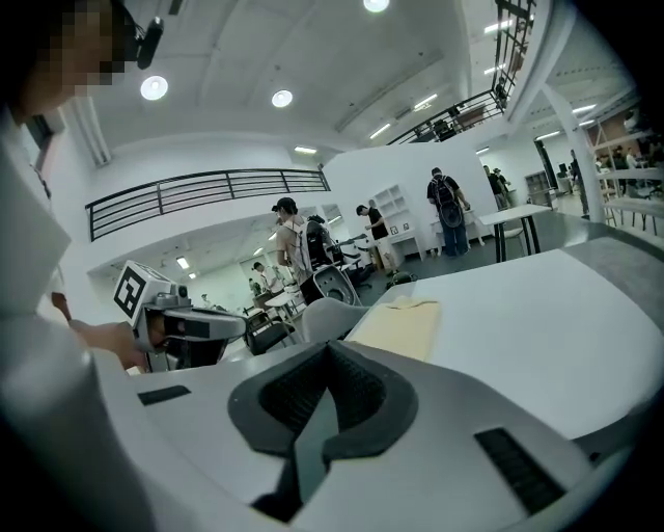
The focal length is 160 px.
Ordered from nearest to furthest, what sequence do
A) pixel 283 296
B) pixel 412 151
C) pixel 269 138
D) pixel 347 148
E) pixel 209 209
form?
pixel 283 296 → pixel 209 209 → pixel 412 151 → pixel 269 138 → pixel 347 148

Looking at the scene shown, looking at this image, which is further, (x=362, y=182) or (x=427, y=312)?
(x=362, y=182)

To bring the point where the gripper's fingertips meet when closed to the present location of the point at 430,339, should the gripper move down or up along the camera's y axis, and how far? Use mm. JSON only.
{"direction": "down", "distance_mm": 159}

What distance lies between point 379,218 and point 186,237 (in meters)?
3.983

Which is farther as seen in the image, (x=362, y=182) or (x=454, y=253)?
(x=362, y=182)

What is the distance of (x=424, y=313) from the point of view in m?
0.472

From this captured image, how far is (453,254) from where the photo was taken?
2.661 m

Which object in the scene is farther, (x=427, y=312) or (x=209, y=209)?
(x=209, y=209)

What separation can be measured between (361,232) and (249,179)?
3.443 meters

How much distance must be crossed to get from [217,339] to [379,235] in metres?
3.451

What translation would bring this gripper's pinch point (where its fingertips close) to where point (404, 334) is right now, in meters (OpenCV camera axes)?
(0.240, 0.167, 0.328)

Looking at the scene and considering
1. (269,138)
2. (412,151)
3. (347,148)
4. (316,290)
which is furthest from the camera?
(347,148)

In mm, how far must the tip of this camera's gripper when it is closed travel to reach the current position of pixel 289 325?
1757

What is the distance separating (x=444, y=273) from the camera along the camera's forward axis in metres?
2.229

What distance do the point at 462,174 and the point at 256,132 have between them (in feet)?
17.569

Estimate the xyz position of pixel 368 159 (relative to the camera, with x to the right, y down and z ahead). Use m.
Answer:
(1.101, -2.841, 3.789)

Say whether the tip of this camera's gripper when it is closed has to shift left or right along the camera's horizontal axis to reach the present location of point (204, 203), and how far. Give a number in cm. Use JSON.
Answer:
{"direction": "left", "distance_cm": 256.1}

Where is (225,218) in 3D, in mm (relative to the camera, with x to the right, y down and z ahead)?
(-2078, -894, 2780)

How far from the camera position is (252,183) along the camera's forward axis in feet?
11.031

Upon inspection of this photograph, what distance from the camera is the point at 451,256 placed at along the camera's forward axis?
269.6cm

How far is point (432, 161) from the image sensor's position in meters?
2.835

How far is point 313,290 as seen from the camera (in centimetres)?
143.6

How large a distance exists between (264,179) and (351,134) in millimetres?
5920

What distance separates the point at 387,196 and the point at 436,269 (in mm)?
2240

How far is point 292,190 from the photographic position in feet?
14.115

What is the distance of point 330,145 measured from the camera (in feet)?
18.298

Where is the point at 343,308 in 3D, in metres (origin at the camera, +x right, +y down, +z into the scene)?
(0.099, 0.293, 0.997)
